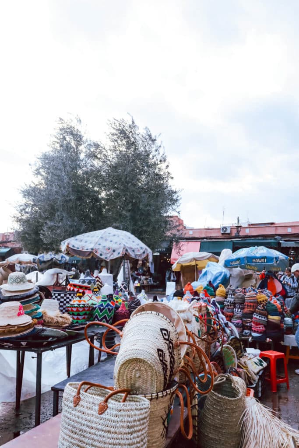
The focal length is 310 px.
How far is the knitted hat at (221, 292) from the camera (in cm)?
582.8
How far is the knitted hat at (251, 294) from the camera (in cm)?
511.7
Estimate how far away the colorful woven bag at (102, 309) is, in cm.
362.3
